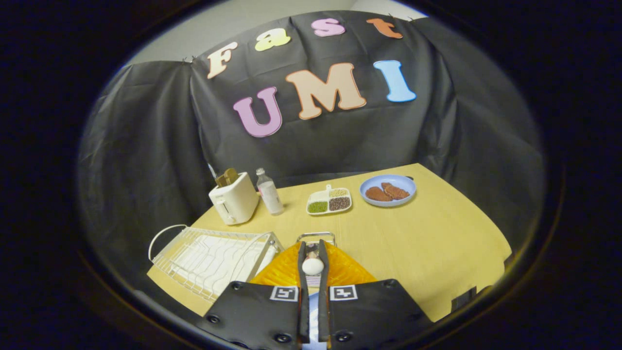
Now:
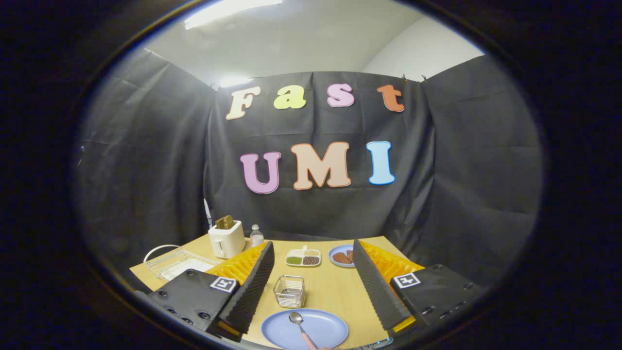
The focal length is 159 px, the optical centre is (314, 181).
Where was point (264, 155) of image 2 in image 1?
[258, 95]
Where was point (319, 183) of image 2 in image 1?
[330, 108]
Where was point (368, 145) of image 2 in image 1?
[375, 64]
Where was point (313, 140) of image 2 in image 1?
[309, 67]
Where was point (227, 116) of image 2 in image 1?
[209, 76]
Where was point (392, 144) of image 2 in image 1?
[402, 62]
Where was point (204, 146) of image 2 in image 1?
[193, 110]
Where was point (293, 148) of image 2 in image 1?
[289, 78]
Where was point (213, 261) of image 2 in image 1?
[224, 233]
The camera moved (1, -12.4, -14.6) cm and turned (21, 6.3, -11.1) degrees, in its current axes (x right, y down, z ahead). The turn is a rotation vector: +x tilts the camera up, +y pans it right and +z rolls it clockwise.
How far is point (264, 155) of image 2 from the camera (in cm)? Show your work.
Same point in image 1: (258, 95)
Lens distortion: too large to triangulate
Depth by eye ≈ 101.7 cm
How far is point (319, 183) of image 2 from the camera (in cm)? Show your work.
Same point in image 1: (330, 108)
Lens distortion: too large to triangulate
Depth by eye ≈ 96.4 cm
